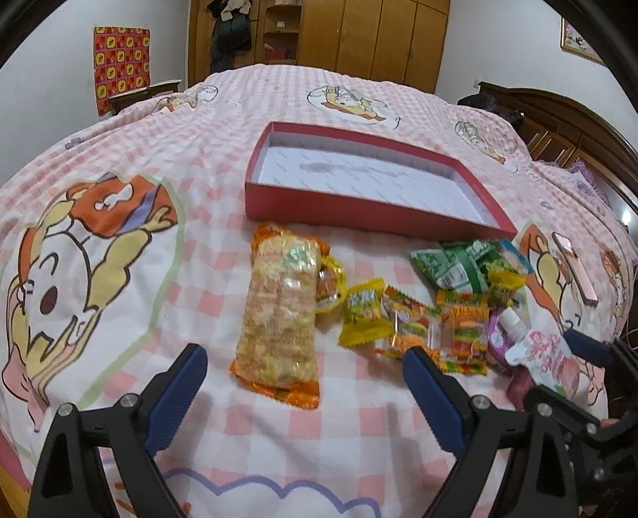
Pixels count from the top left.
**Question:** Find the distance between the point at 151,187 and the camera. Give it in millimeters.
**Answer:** It's 206 mm away.

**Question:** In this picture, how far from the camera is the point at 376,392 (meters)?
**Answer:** Maybe 0.127 m.

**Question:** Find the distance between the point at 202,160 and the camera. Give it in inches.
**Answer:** Maybe 9.6 in.

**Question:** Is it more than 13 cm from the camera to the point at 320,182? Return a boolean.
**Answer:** true

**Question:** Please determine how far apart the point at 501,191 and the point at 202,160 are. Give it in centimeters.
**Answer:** approx 43.8 cm

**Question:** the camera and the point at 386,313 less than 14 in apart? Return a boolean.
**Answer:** true

